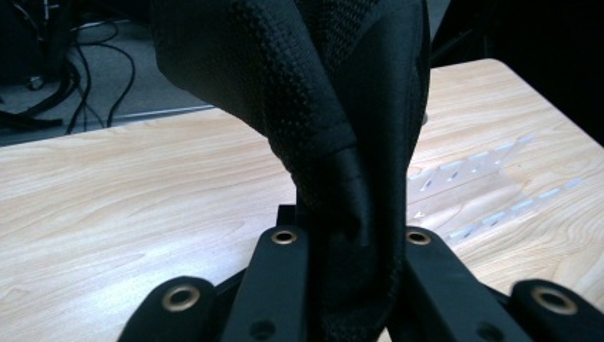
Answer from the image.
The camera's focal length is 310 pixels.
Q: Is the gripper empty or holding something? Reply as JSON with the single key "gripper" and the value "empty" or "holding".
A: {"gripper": "holding"}
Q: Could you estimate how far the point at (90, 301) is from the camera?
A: 27.0 centimetres from the camera.
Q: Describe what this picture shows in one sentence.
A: A black gripper holds a piece of dark, textured fabric above a light wood-grain table, with a clear perforated plastic piece on the table and cables on the floor behind.
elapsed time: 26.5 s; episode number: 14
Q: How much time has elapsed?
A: 26.5 seconds
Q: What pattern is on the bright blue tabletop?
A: The tabletop isn't blue; it is a light wood colour with a wood-grain pattern.
